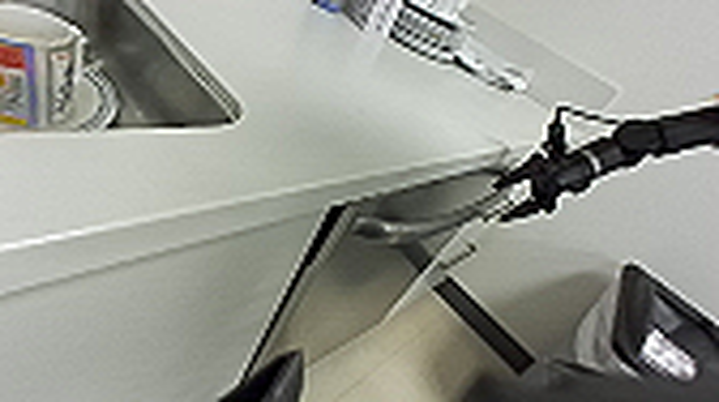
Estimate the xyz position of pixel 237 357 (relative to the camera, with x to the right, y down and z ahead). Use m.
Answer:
(-0.202, 0.260, 0.646)

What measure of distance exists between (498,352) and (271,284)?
4.555ft

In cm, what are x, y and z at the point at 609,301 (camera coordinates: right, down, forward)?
(67.9, 27.2, 105.2)

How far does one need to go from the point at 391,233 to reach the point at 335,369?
86.8cm

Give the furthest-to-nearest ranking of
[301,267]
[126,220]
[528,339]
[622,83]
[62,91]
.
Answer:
[528,339], [622,83], [301,267], [62,91], [126,220]

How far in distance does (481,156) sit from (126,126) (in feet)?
1.746

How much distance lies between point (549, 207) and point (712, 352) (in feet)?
2.739

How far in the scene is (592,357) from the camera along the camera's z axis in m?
0.933

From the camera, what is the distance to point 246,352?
0.656 m

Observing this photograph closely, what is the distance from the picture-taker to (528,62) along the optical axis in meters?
1.327

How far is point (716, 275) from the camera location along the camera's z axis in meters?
1.143

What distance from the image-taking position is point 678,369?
2.691 feet

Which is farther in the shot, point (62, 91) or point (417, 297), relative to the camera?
point (417, 297)

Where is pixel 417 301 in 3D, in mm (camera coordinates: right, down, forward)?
(250, 433, 1676)

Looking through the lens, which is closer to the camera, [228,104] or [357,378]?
[228,104]

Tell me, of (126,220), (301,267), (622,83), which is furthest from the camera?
(622,83)

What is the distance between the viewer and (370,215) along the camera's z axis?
548 millimetres

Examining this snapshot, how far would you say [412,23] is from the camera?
1024 millimetres

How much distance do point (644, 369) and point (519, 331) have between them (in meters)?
0.760

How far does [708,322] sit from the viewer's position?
3.691ft

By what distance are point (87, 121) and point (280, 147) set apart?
263mm

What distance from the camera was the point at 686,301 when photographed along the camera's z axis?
119.6 centimetres
